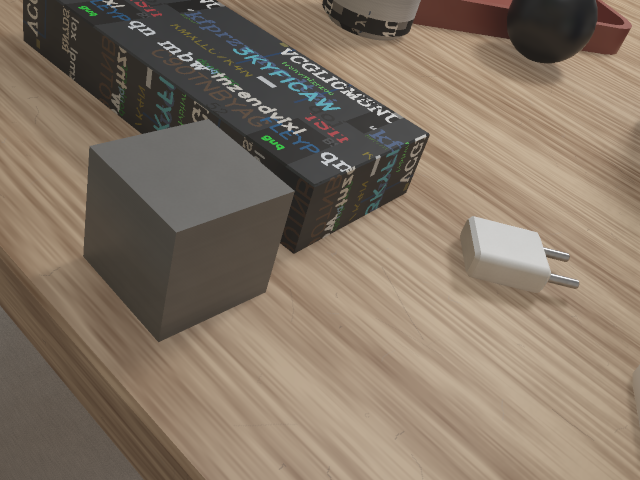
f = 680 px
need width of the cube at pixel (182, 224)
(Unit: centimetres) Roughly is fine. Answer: The physical width of the cube at pixel (182, 224) comes out to 8 centimetres.
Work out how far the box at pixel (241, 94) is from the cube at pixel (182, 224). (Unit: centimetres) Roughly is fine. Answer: As the crow flies, the box at pixel (241, 94) to the cube at pixel (182, 224) is 12 centimetres.
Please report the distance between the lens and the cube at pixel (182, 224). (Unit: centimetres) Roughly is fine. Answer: The cube at pixel (182, 224) is at a depth of 20 centimetres.
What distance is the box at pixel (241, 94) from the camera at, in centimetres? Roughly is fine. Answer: The distance between the lens and the box at pixel (241, 94) is 30 centimetres.
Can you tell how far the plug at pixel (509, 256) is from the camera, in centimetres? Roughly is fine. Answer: The depth of the plug at pixel (509, 256) is 30 centimetres.
